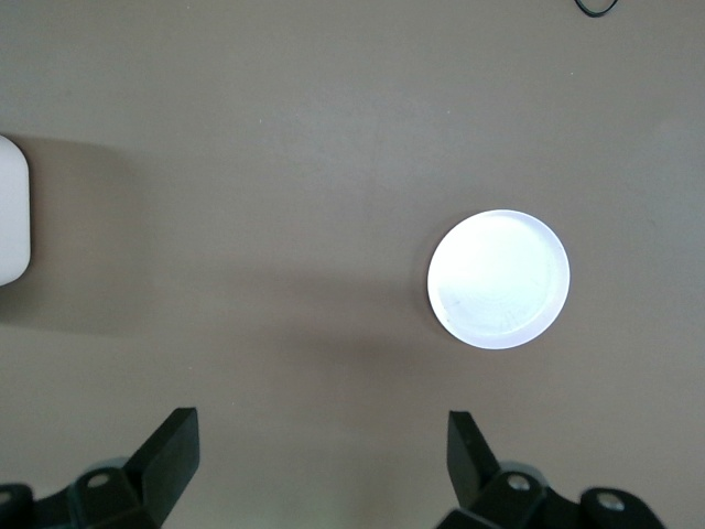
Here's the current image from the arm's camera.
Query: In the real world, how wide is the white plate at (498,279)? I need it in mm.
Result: 187 millimeters.
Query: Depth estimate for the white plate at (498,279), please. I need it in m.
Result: 0.569 meters.
